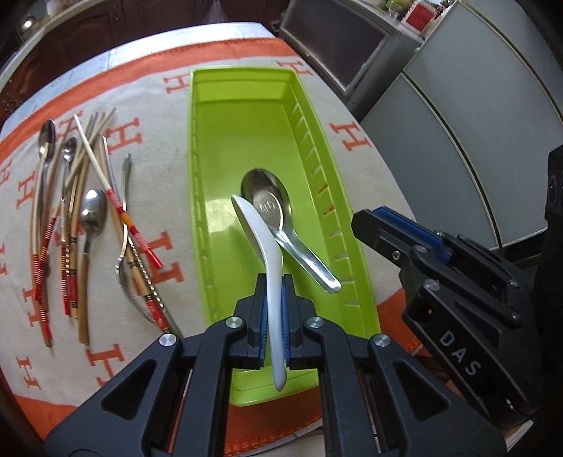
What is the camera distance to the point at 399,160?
0.575 m

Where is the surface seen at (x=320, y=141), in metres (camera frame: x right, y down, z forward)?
(0.041, -0.071, 0.184)

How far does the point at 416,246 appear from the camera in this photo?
0.088m

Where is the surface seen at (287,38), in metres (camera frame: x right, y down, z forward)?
(0.054, -0.856, 0.752)

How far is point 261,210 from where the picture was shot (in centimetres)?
18.4

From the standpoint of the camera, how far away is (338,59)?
59.0 centimetres

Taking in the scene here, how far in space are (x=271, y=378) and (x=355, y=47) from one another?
826 mm

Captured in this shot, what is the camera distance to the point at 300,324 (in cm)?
7.9

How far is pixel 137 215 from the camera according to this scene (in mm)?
167

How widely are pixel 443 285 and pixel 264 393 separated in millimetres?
125

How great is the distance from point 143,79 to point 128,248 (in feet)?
0.792

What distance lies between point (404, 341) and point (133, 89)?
0.462 m

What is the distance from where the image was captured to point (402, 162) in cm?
56.5

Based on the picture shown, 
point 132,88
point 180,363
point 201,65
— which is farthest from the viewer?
point 201,65

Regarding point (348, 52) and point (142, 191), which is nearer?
point (142, 191)

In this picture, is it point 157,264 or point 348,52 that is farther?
point 348,52

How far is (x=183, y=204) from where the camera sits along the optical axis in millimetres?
181

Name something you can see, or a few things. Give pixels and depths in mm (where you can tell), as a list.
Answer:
- white ceramic spoon (262, 243)
- orange-and-beige cloth (350, 141): 251 mm
- fork (122, 274): 148 mm
- long lime-green tray (208, 175): 191 mm
- metal soup spoon (277, 218): 181 mm
